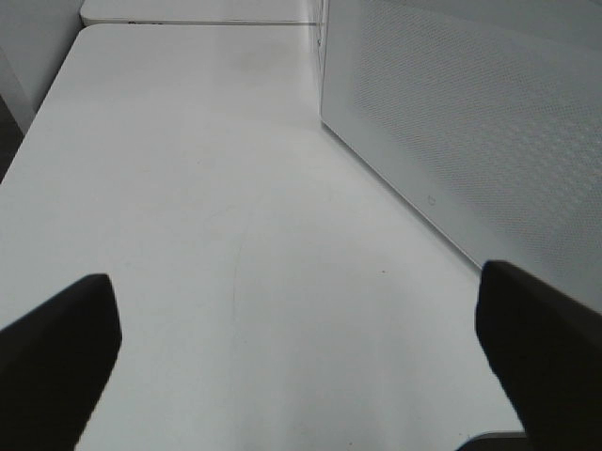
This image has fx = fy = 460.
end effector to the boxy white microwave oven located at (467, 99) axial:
25 centimetres
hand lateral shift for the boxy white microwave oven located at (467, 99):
Right by 13 centimetres
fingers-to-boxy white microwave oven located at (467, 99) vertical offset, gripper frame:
Up by 2 centimetres
